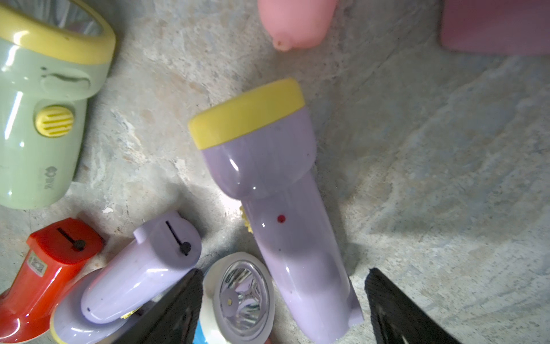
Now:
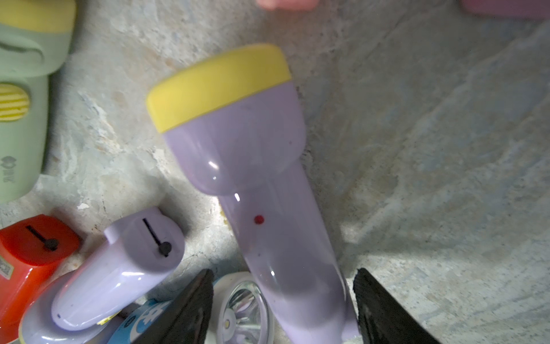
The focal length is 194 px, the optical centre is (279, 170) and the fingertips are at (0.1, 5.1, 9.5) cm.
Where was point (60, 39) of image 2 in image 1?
[103, 68]
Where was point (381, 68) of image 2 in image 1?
[375, 92]
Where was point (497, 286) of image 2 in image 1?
[483, 282]
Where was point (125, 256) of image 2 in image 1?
[153, 254]
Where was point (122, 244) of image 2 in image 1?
[150, 243]
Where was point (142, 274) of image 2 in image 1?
[166, 270]
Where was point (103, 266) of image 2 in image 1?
[132, 263]
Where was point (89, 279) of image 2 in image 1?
[118, 275]
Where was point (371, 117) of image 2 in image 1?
[368, 133]
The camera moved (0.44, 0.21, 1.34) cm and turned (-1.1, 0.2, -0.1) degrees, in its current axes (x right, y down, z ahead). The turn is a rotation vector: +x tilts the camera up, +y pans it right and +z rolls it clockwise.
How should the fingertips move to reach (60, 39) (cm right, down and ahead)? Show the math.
In image 1: (103, 68)
Lens distortion: small
With the camera's turn undone = (103, 68) rotated by (1.1, -0.2, 0.1) degrees = (100, 63)
Shift in x = 100 - 60 = 40 px
Pixels from centre = 100 - 279 = -179 px
Depth = (focal length * move right - pixels from centre * move ahead) / shift = (194 * 0.44 - (-179) * 1.34) / 40 = (85.36 - (-239.86)) / 40 = 325.22 / 40 = 8.1 cm
Right of the camera: about -9.2 cm
Down from the camera: about -5.1 cm
From the fingertips = (right, down, depth) - fingertips = (-9.2, -5.1, 8.1) - (0.1, 5.1, 9.5) = (-9.3, -10.2, -1.4) cm
Between the fingers? no
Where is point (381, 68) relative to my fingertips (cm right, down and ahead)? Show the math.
In image 1: (375, 92)
Lens distortion: small
With the camera's turn undone = (375, 92) rotated by (1.1, -0.2, 0.1) degrees = (375, 88)
Shift in y = 88 - 68 = 20 px
Pixels from centre = 88 - 170 = -82 px
Depth = (focal length * move down - pixels from centre * move ahead) / shift = (194 * 0.21 - (-82) * 1.34) / 20 = (40.74 - (-109.88)) / 20 = 150.62 / 20 = 7.5 cm
Right of the camera: about 4.0 cm
Down from the camera: about -3.7 cm
From the fingertips = (right, down, depth) - fingertips = (4.0, -3.7, 7.5) - (0.1, 5.1, 9.5) = (3.9, -8.8, -2.0) cm
Between the fingers? no
